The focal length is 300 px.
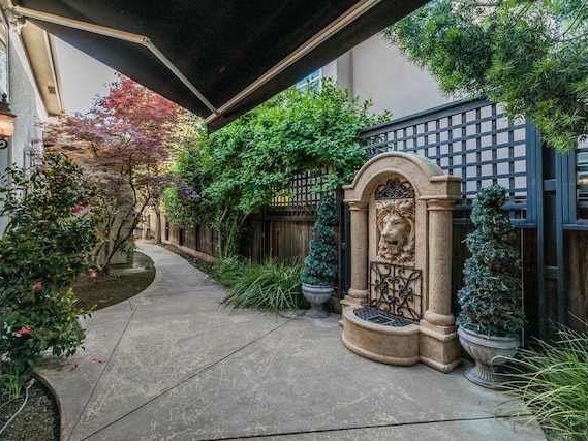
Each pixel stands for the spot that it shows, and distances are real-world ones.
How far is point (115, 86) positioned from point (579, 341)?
9075 mm

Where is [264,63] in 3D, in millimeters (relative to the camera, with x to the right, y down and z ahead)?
(-213, -1116, 2115)

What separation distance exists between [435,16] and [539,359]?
270 cm

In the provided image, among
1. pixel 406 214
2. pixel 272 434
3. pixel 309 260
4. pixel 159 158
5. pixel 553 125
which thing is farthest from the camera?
pixel 159 158

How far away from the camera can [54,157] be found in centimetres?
299

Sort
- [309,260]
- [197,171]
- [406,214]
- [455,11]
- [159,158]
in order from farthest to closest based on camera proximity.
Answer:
[197,171]
[159,158]
[309,260]
[406,214]
[455,11]

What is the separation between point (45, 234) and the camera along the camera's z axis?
2.78m

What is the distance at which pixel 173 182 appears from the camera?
7024 mm

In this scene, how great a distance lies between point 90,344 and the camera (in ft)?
11.3

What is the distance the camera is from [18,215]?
2707mm

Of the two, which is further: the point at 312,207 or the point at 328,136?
the point at 312,207

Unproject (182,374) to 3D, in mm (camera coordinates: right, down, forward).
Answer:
(-1045, 1443, 2788)

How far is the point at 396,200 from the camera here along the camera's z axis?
352cm

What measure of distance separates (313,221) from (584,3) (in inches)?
164

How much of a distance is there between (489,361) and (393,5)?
110 inches

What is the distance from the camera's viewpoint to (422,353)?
3.07 metres

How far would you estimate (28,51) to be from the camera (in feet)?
21.8

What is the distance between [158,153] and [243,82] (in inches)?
190

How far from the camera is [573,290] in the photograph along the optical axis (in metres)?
2.51

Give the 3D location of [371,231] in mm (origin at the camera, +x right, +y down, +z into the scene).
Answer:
(1019, 151, 3899)

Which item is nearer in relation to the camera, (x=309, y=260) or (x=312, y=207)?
(x=309, y=260)

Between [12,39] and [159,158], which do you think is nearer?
[12,39]

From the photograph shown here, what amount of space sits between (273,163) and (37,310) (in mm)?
3650
